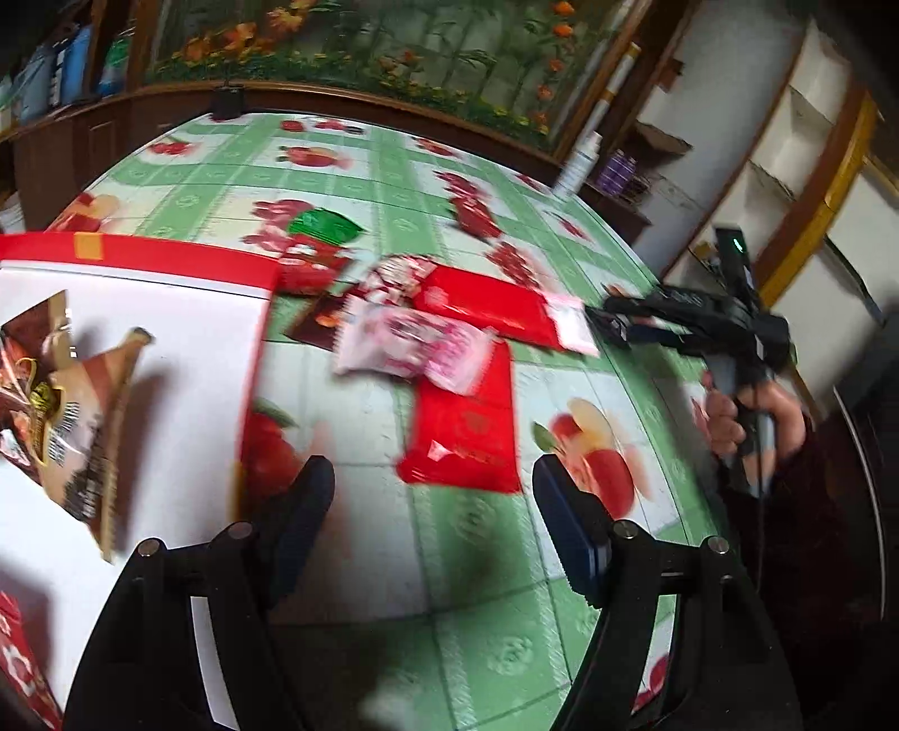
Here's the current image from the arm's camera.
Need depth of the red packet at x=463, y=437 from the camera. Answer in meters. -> 0.153 meters.
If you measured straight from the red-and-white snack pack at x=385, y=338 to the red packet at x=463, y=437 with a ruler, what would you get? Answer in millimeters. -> 56 millimeters.
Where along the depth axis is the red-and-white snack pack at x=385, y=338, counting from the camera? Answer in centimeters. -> 15.3 centimeters.
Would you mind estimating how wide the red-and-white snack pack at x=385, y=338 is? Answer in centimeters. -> 3.2 centimeters.
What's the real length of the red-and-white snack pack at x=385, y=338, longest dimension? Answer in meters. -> 0.073 meters.
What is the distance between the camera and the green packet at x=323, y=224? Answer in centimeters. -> 22.3 centimeters.
